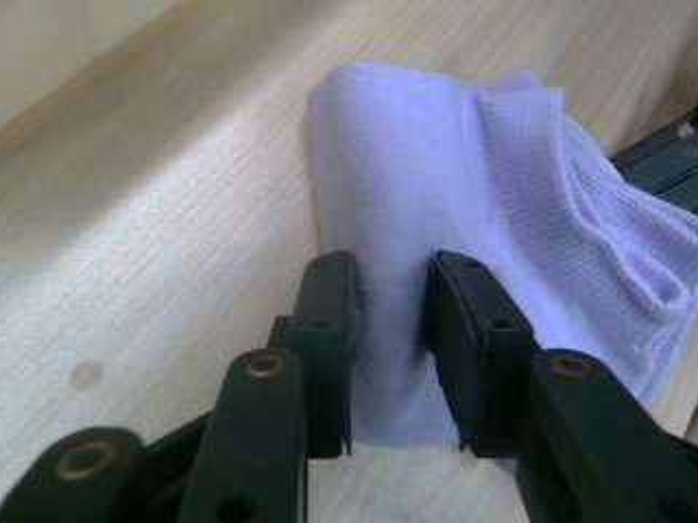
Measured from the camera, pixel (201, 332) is 11.1 cm away.
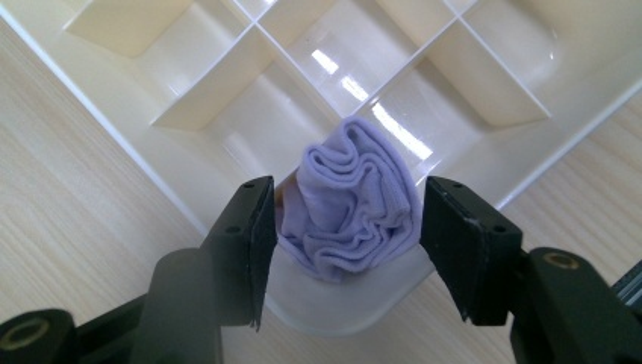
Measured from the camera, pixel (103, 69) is 14.7 cm away.
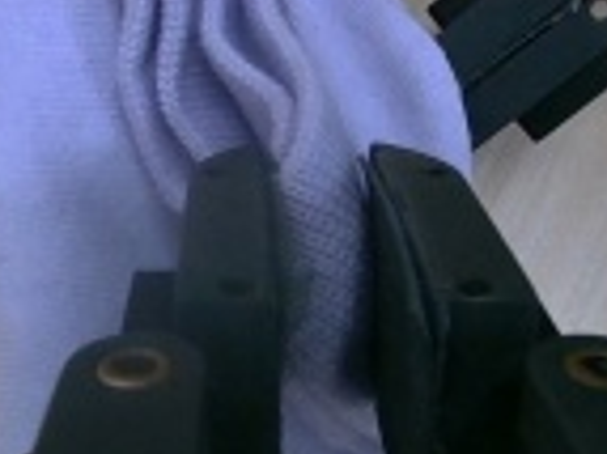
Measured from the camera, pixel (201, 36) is 10.4 cm away.
